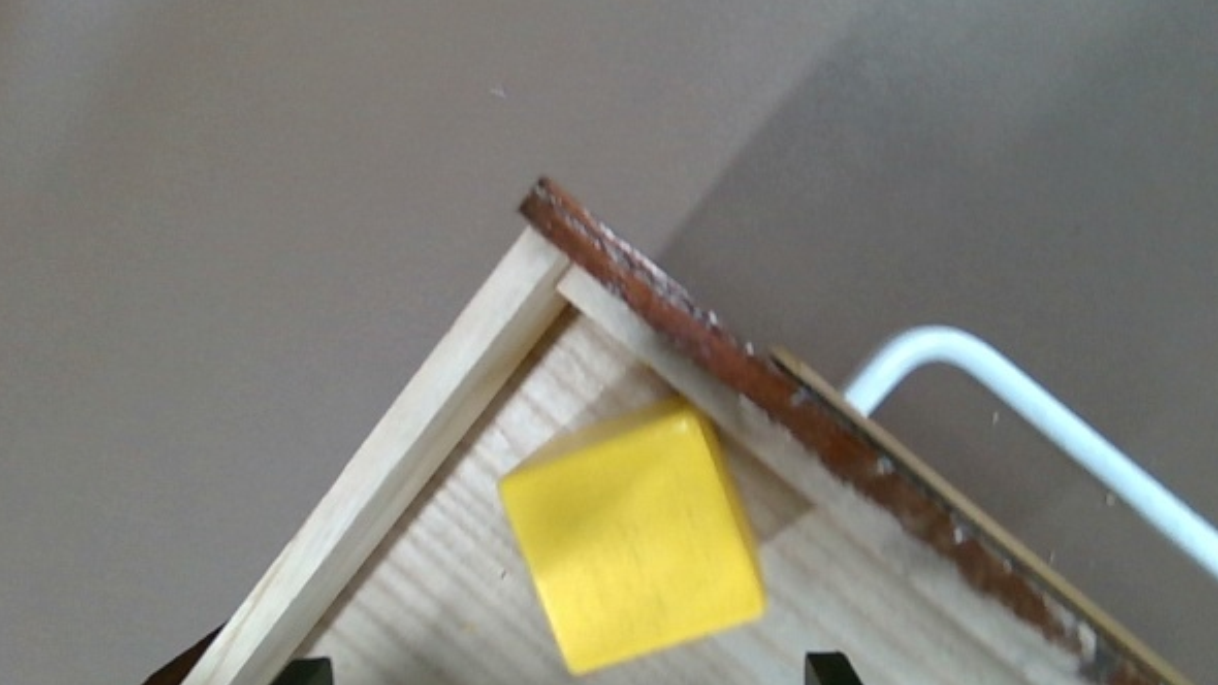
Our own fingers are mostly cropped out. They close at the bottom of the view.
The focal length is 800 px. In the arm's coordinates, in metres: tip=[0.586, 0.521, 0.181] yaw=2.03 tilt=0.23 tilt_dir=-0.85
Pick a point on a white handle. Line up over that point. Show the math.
White handle: at (1074, 440)
Going straight down, the gripper lands at: (594, 626)
Offset right in the image ≈ 0.106 m
Offset up in the image ≈ 0.041 m
Image right, in the arm's axes = (cos(yaw), sin(yaw)) = (cos(2.03), sin(2.03)) = (-0.443, 0.896)
Image up, in the arm's axes = (-sin(yaw), cos(yaw)) = (-0.896, -0.443)
Move = offset right × image right + offset up × image up = 0.106 × (-0.443, 0.896) + 0.041 × (-0.896, -0.443) = (-0.084, 0.077) m
New position = tip + move = (0.586, 0.521) + (-0.084, 0.077) = (0.502, 0.598) m
Distance to move = √((-0.084)² + 0.077²) = 0.114 m
Already lined up (within 0.02 m)? 0.114 ≥ 0.02, so no
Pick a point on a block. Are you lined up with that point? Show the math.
Block: at (630, 537)
Going straight down, the gripper lands at: (594, 626)
Offset right in the image ≈ 0.008 m
Offset up in the image ≈ 0.022 m
Image right, in the arm's axes = (cos(yaw), sin(yaw)) = (cos(2.03), sin(2.03)) = (-0.443, 0.896)
Image up, in the arm's axes = (-sin(yaw), cos(yaw)) = (-0.896, -0.443)
Move = offset right × image right + offset up × image up = 0.008 × (-0.443, 0.896) + 0.022 × (-0.896, -0.443) = (-0.023, -0.003) m
New position = tip + move = (0.586, 0.521) + (-0.023, -0.003) = (0.563, 0.518) m
Distance to move = √((-0.023)² + (-0.003)²) = 0.023 m
Lined up (within 0.02 m)? 0.023 ≥ 0.02, so no
